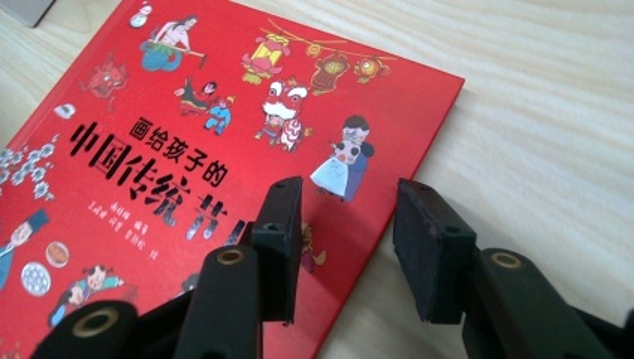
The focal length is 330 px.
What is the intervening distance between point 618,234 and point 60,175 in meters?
0.211

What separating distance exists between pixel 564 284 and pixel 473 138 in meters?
0.055

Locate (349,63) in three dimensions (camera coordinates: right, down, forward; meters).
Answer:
(0.012, -0.043, 0.120)

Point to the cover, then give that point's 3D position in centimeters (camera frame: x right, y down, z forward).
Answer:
(186, 142), at (-5.1, -1.4, 12.7)

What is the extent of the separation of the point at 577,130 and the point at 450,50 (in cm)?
5.4

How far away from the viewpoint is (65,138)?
0.496 ft

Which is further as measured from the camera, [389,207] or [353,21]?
[353,21]

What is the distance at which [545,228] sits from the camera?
0.105m

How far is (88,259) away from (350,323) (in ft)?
0.313

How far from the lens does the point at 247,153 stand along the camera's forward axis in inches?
4.61

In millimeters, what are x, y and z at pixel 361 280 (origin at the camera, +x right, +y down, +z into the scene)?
(14, 32, 104)

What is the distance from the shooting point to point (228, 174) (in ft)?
0.381

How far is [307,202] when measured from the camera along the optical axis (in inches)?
4.03

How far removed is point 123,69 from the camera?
156 millimetres

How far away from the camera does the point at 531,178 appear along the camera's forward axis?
0.362ft

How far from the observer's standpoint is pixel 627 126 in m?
0.108

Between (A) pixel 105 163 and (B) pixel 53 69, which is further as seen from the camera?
(B) pixel 53 69

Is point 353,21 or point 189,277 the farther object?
point 353,21
